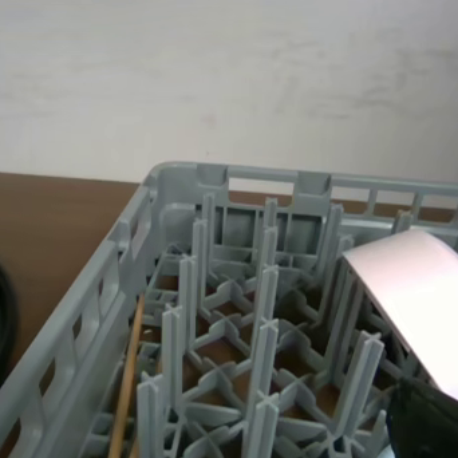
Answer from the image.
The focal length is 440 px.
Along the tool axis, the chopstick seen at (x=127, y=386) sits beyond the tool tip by 151mm.
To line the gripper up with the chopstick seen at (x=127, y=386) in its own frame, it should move 31mm left and 141mm down.
